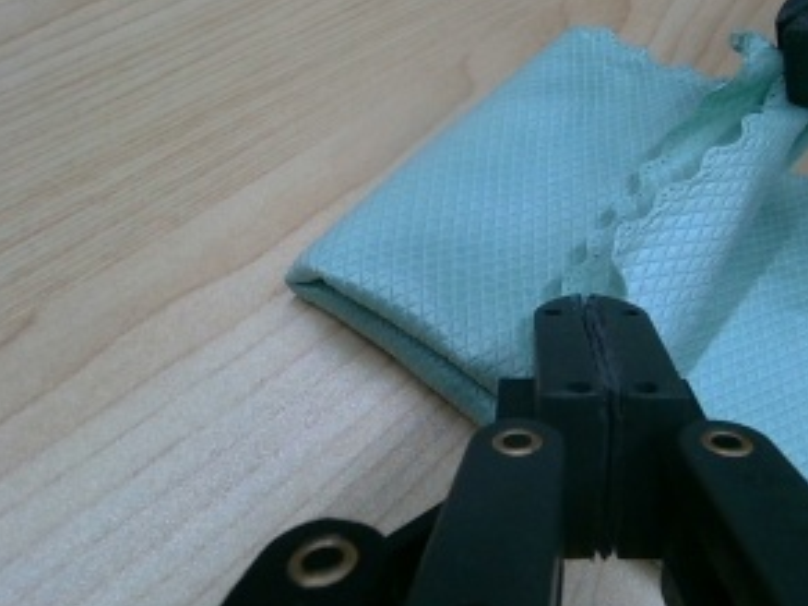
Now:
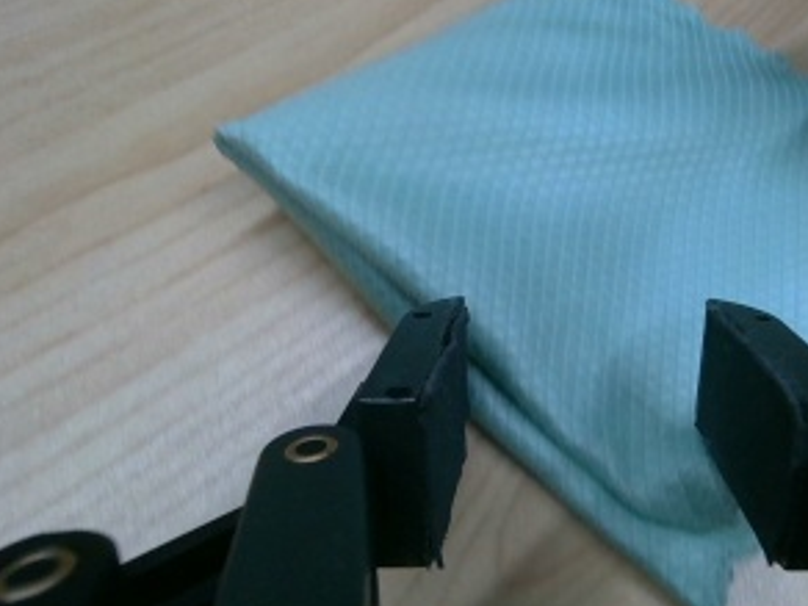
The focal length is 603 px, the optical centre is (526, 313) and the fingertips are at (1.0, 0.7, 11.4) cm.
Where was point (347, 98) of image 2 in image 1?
[388, 200]
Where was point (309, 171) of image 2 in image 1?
[362, 270]
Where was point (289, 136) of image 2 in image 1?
[345, 250]
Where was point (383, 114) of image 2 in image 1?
[416, 209]
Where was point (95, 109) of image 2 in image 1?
[162, 223]
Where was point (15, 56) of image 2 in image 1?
[78, 176]
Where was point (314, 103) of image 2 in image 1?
[363, 212]
